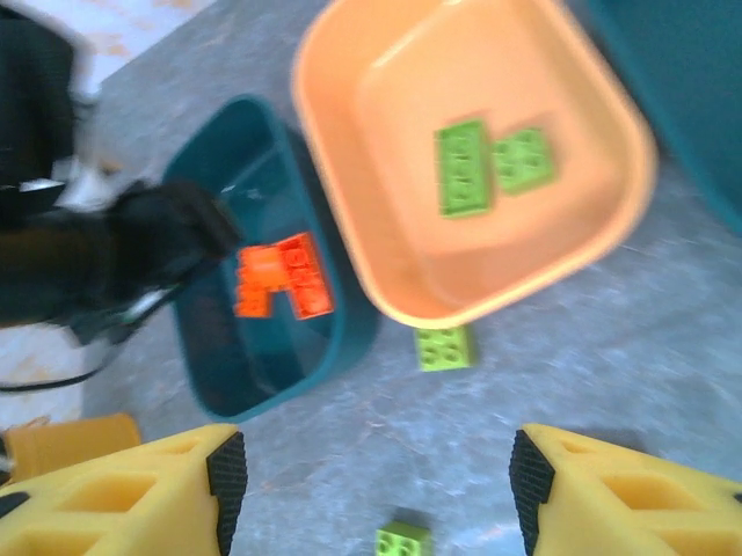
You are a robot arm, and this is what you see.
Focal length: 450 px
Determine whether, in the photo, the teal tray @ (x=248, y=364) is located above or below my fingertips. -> above
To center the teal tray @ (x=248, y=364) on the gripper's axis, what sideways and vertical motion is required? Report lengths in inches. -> left 4 inches, down 7 inches
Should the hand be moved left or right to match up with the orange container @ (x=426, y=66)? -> right
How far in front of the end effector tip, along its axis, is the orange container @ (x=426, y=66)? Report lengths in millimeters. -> 310 millimeters
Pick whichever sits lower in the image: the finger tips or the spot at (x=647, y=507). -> the spot at (x=647, y=507)
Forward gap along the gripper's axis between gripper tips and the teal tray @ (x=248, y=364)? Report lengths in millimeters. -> 257 millimeters
